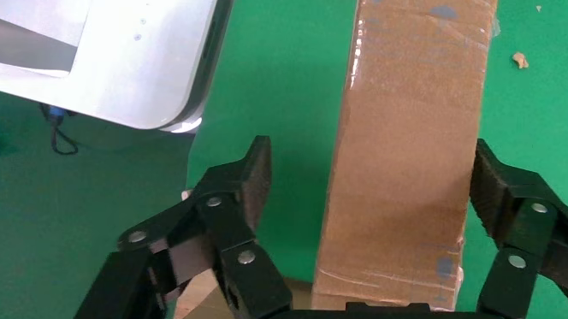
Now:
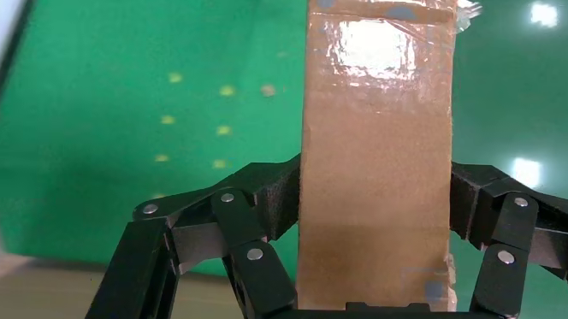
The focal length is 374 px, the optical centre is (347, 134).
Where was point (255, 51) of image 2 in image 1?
hidden
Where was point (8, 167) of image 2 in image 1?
[207, 155]
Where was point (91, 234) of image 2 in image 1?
[291, 240]
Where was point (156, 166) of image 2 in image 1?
hidden
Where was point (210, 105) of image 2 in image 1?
hidden
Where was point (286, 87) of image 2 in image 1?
[533, 50]
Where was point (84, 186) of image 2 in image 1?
[282, 181]
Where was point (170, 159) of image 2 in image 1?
hidden
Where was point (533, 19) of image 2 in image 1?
out of view
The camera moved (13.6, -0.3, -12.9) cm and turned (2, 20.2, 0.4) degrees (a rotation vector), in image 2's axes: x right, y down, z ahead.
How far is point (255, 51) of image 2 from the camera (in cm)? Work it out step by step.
Same point in image 1: hidden, so can't triangulate
Depth ~ 54.4 cm
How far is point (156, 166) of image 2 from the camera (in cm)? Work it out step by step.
Same point in image 1: hidden, so can't triangulate
Depth ~ 49.3 cm
